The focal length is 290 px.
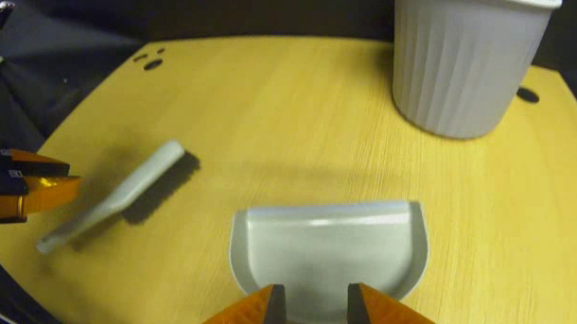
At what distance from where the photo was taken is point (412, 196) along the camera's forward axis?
0.857 ft

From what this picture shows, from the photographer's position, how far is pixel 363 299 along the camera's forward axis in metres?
0.119

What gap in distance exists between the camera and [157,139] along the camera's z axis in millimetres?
382

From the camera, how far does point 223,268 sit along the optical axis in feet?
0.813

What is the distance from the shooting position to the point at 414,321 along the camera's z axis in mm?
93

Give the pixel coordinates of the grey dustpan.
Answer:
(323, 248)

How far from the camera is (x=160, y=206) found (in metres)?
0.307

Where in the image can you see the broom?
(124, 192)

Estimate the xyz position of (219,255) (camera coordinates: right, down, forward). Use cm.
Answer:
(-6.8, 10.1, 25.7)

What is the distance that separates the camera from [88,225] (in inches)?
9.29

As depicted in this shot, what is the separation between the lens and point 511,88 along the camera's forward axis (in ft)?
0.679

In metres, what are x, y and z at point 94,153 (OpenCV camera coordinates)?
(-0.337, -0.022, 0.401)

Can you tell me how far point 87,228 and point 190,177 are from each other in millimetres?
146

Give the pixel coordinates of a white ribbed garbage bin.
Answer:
(460,59)
